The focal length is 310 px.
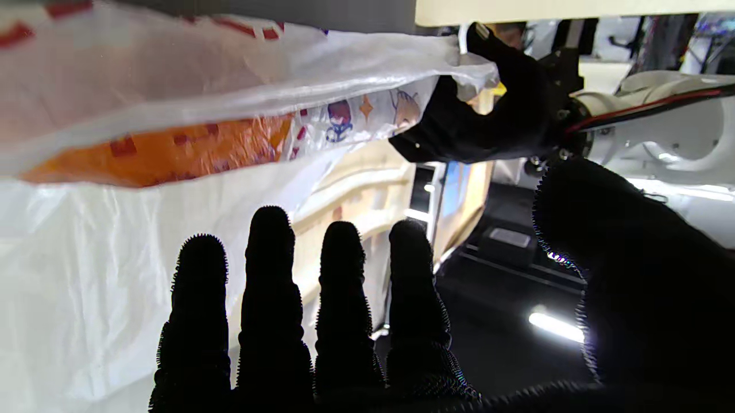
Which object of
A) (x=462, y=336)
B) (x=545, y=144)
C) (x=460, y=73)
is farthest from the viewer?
(x=462, y=336)

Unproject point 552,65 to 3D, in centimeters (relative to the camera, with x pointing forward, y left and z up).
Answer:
(29.7, -18.7, 13.7)

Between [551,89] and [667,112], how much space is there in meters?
0.102

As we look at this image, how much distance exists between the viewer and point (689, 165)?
0.924 ft

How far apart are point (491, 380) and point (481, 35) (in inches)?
118.06

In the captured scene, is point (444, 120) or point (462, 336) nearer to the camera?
point (444, 120)

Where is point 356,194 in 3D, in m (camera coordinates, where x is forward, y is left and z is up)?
(0.955, 0.001, 0.042)

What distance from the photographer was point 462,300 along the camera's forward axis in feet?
10.967

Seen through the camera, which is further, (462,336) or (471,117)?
(462,336)

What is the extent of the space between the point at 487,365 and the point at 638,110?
9.762 ft

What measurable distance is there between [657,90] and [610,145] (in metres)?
0.075

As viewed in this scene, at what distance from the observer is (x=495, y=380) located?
2585 mm

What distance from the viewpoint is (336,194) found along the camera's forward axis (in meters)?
0.861

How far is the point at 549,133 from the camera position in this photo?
279mm

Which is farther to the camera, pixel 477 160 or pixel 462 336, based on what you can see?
pixel 462 336

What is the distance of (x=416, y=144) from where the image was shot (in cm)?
29.8

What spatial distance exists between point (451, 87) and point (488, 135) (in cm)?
5.1

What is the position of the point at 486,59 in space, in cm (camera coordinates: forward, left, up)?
(24.7, -10.2, 11.8)

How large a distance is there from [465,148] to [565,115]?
10.3cm

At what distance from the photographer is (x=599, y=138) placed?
27.8 cm

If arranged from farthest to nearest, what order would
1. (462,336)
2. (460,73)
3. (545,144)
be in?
(462,336) → (545,144) → (460,73)

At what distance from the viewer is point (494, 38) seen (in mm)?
242

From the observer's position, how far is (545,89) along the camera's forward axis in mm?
259
